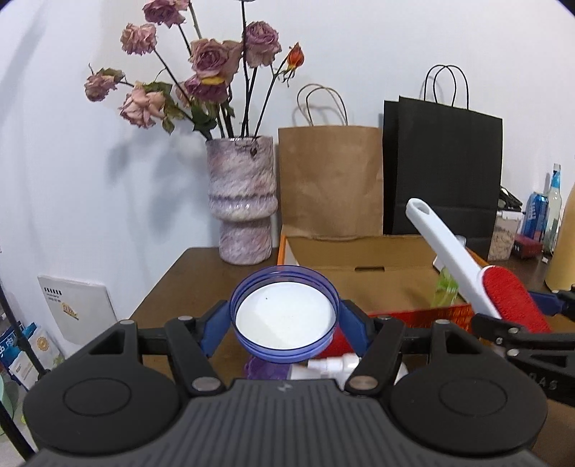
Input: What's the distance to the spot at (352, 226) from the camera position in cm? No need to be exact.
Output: around 52 cm
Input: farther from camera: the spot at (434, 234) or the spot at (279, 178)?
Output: the spot at (279, 178)
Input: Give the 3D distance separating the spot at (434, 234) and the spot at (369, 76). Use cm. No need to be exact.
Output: around 43 cm
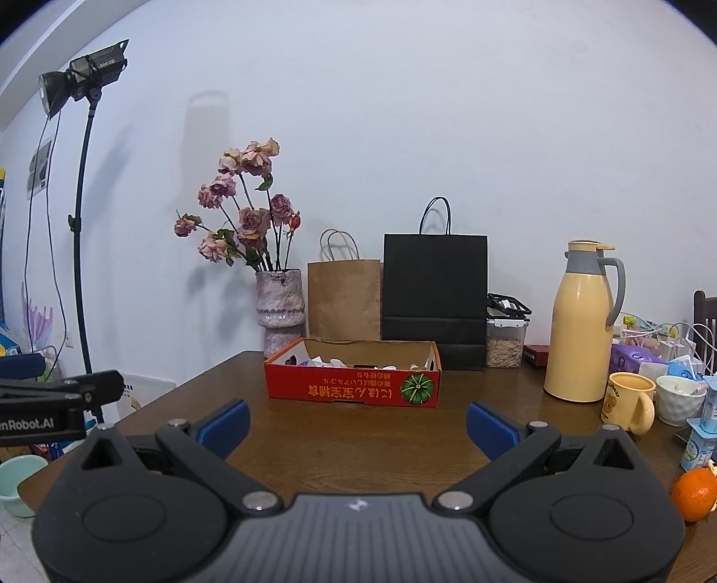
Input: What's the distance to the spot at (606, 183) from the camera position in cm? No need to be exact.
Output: around 74 cm
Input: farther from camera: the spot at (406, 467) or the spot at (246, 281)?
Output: the spot at (246, 281)
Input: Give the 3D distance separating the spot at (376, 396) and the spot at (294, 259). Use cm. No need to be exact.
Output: around 53 cm
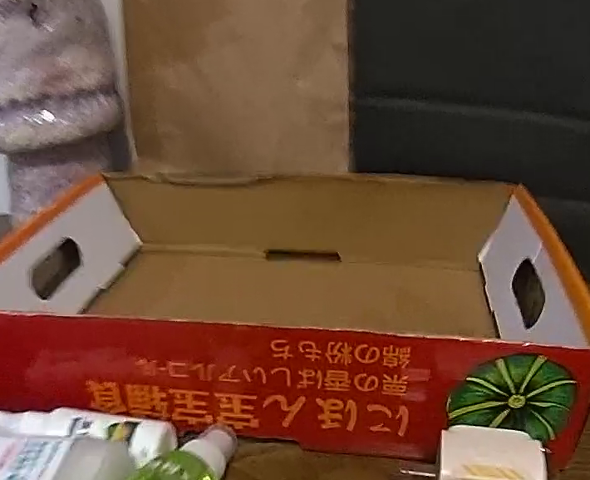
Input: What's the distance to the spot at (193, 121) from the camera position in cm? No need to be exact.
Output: around 53 cm
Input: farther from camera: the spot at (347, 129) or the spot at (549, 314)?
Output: the spot at (347, 129)
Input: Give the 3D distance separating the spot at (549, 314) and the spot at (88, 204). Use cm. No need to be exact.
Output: around 34 cm
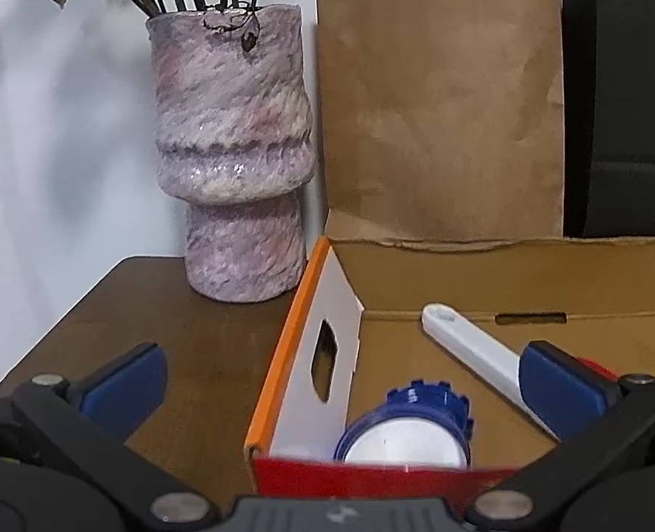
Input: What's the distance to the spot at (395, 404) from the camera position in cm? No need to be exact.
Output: around 30 cm
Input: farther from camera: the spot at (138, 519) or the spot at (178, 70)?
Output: the spot at (178, 70)
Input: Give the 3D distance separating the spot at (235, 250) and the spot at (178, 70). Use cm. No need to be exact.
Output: around 15 cm
